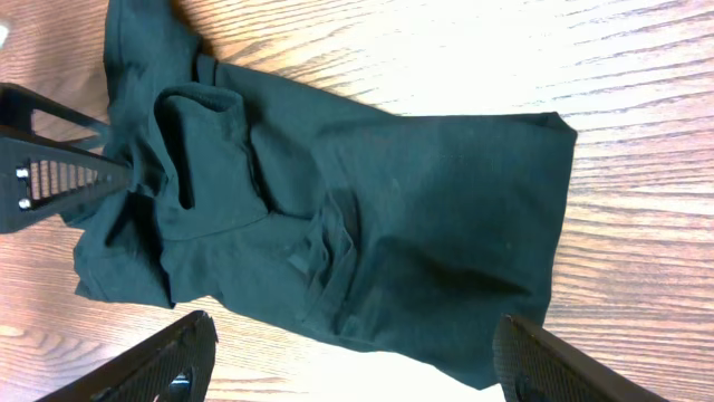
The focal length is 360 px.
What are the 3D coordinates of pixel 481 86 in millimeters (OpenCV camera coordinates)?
(81, -72, 229)

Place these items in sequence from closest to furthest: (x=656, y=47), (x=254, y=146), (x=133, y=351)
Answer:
(x=133, y=351), (x=656, y=47), (x=254, y=146)

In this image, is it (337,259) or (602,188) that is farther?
(337,259)

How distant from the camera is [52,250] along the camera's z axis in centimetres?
40.8

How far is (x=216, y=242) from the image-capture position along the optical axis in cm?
29.1

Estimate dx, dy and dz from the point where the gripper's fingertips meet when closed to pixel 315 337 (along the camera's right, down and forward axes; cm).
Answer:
(-3.1, 7.5, 19.3)

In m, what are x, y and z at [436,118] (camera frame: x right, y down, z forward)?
(0.054, -0.053, 0.238)

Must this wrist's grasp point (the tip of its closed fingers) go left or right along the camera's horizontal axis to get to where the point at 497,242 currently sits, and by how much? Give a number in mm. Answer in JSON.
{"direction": "right", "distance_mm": 92}

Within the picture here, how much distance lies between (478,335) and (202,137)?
0.23 m

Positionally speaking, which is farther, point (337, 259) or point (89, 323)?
point (89, 323)

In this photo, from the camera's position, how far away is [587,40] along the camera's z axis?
0.675 ft

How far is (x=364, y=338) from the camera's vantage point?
0.825 ft

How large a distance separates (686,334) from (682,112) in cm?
12.8

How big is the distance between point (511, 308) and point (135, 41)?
1.104 ft

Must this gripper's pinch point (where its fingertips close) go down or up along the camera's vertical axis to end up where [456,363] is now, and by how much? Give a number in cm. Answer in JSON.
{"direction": "down", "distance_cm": 7.0}

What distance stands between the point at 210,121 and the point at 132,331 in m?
0.27

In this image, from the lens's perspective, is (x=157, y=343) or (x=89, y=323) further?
(x=89, y=323)

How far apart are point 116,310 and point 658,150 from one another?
0.49m

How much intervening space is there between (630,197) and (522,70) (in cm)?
9.8

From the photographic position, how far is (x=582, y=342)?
9.07 inches

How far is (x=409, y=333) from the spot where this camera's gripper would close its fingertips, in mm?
158

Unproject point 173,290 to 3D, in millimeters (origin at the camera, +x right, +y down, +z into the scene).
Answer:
(-156, 79, 311)

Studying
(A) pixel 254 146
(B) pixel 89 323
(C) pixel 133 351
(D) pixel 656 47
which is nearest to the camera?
(C) pixel 133 351

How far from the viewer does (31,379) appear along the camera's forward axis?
1.520 feet

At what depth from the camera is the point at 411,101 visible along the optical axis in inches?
9.65

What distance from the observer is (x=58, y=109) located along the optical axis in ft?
0.99

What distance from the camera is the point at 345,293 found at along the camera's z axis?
25.9cm
